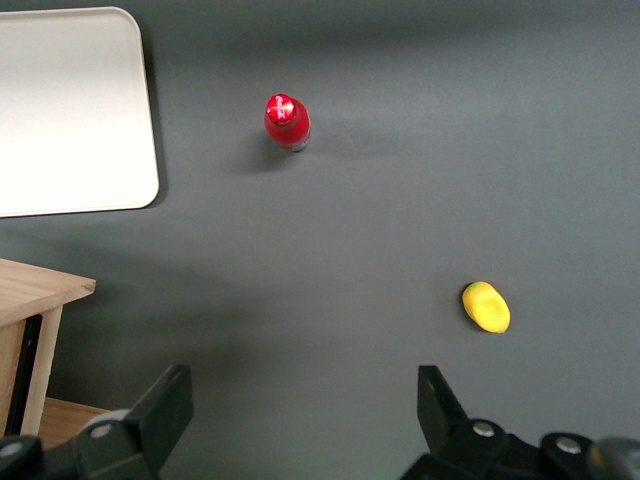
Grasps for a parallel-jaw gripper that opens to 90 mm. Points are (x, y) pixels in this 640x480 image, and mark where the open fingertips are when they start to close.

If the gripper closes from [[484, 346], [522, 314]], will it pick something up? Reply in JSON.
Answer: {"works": false, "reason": "slips"}

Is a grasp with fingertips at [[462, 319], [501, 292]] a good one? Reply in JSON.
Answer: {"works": true}

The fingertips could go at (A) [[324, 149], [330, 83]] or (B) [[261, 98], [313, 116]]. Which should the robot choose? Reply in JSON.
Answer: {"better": "B", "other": "misses"}

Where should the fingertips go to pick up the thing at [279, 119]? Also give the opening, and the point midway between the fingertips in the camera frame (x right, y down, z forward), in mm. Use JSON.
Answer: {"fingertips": [[278, 146], [290, 82]], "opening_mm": 68, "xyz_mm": [-42, -133, 405]}

